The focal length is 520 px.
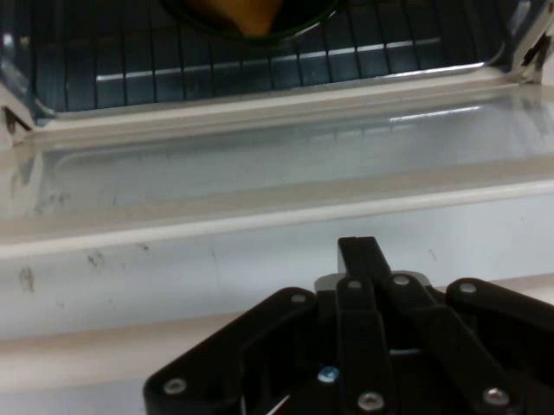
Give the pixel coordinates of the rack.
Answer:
(130,60)

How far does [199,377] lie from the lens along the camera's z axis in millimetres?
111

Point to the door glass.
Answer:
(260, 164)

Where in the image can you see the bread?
[243,13]

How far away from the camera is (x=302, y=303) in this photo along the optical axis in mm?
140

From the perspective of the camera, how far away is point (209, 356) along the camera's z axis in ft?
0.388
